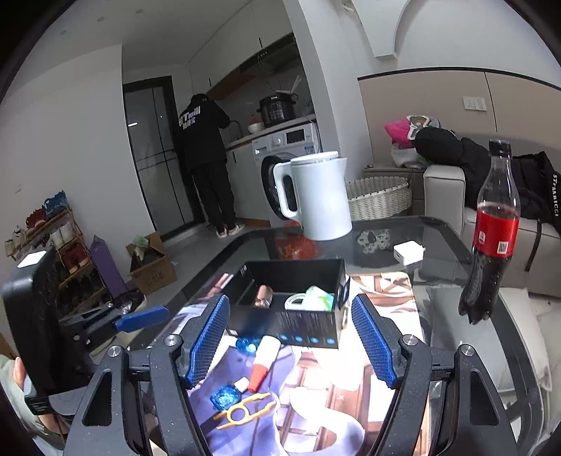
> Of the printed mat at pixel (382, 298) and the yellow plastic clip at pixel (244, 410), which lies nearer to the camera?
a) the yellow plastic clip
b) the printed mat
a)
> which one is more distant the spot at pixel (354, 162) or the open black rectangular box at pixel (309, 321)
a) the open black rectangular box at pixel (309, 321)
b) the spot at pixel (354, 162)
b)
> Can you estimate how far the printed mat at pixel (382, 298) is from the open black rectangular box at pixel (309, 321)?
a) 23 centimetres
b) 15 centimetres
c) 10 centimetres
b)
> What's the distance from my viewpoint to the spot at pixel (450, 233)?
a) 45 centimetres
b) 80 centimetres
a)
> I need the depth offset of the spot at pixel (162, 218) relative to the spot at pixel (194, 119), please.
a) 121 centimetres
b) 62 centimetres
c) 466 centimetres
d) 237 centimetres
b)
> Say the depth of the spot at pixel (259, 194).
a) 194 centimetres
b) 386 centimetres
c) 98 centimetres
a)
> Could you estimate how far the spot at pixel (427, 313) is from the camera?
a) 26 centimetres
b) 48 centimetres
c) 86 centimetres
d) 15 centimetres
a)
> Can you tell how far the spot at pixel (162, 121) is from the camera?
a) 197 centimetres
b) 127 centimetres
a)
